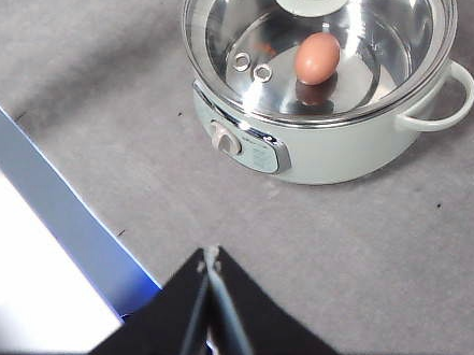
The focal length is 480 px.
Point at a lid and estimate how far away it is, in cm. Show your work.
Pixel: (320, 12)
Edges: (183, 15), (455, 22)
Apparent span = √((455 - 183)² + (22 - 15)²) = 272 px
Actual span ≈ 24.1 cm
Depth = focal length · actual span / apparent span = 480 · 24.1 / 272 = 42.5 cm
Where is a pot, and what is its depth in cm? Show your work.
Pixel: (320, 140)
Edges: (195, 75), (457, 12)
Apparent span = √((457 - 195)² + (75 - 12)²) = 269 px
Actual span ≈ 22.8 cm
Depth = focal length · actual span / apparent span = 480 · 22.8 / 269 = 40.7 cm
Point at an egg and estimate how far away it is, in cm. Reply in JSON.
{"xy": [319, 56], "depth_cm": 48.2}
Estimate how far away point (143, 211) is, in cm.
53.6
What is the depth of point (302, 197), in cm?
51.3
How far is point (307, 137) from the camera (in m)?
0.405
